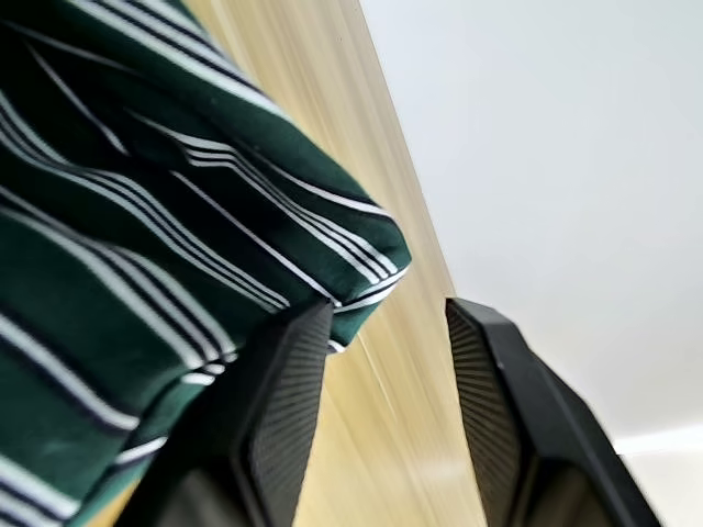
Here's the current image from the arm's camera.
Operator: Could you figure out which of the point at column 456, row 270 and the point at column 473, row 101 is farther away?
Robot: point at column 456, row 270
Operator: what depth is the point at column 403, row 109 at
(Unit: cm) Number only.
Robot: 47.4
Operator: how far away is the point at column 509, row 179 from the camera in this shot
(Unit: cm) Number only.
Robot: 48.0
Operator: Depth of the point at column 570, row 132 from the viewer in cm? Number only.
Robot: 43.0
